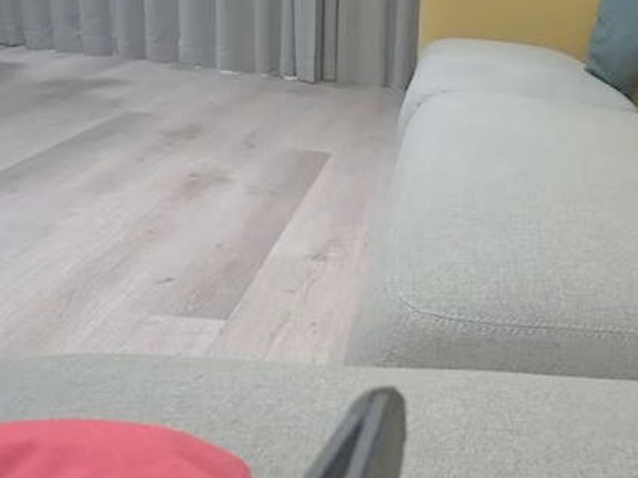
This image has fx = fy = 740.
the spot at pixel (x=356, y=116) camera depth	3.03 m
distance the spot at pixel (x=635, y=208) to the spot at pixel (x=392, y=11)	3.02 m
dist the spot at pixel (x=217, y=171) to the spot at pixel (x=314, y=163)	0.29 m
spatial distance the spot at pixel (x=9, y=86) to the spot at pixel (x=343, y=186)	1.50 m
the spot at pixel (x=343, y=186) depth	2.14 m
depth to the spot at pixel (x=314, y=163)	2.34 m
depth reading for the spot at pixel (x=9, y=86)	3.07 m
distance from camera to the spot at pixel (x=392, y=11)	3.62 m
